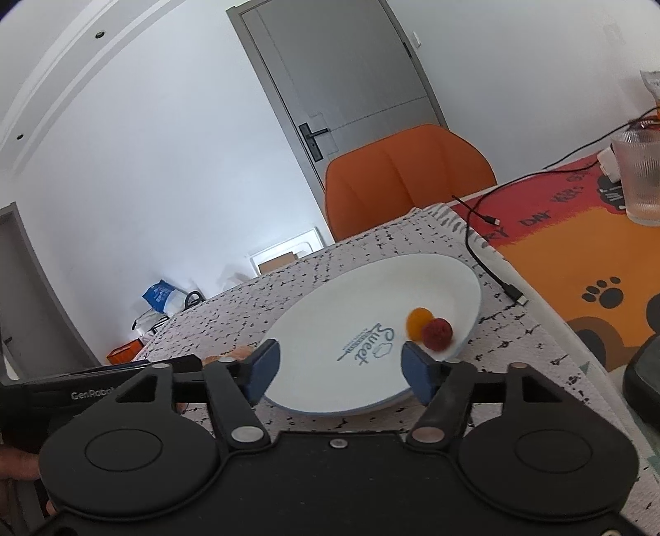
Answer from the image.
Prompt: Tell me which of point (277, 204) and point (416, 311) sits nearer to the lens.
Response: Point (416, 311).

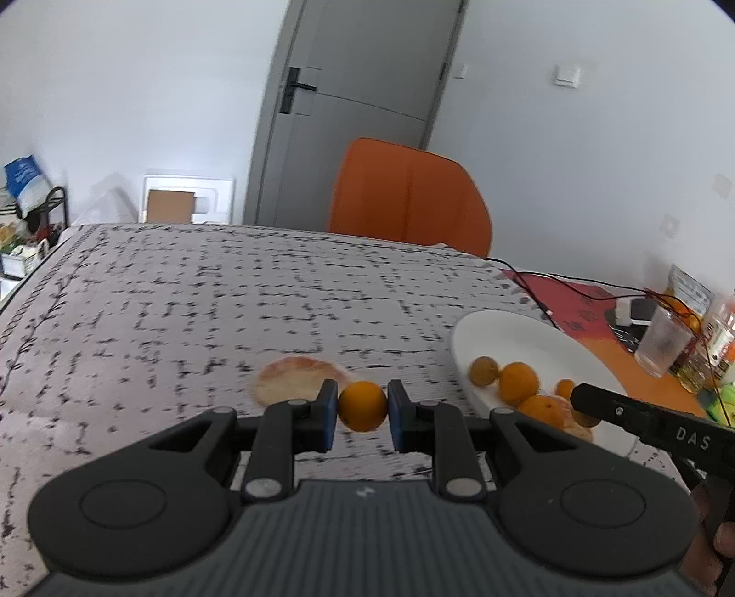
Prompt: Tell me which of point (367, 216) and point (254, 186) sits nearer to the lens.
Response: Point (367, 216).

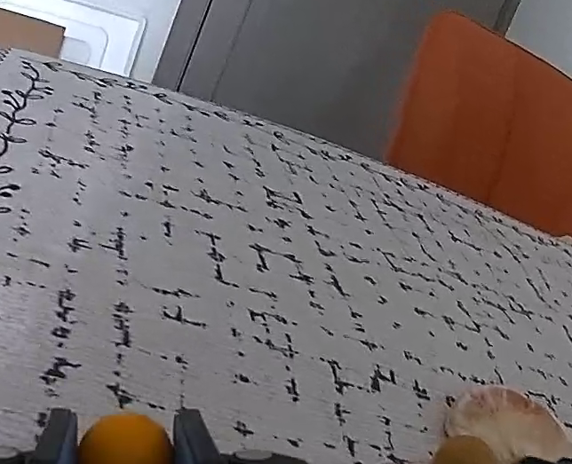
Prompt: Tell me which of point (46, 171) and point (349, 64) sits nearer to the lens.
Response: Point (46, 171).

